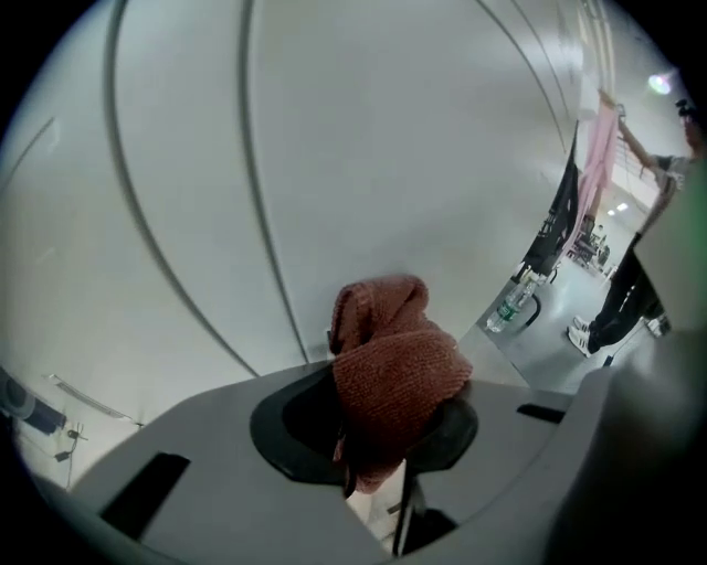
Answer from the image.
Input: Distance, the surface at x=495, y=336 to the surface at x=495, y=340?
Output: 0.024 meters.
Input: what depth is the surface at x=495, y=340 at
A) 0.139 meters B) 0.599 meters C) 0.288 meters
Output: B
Input: distance from camera to the surface at x=495, y=336?
A) 0.613 meters B) 0.303 meters
Output: A
